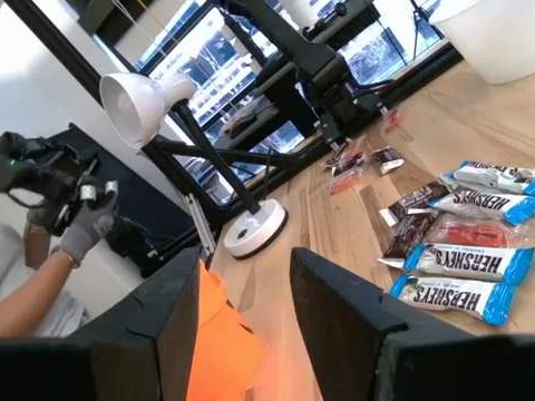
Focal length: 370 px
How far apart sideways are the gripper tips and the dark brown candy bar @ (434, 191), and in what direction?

Right: 22.4 centimeters.

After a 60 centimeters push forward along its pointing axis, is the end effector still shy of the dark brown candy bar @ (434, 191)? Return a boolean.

False

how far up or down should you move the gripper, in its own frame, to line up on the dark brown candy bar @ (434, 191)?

Down: 7.0 centimeters.

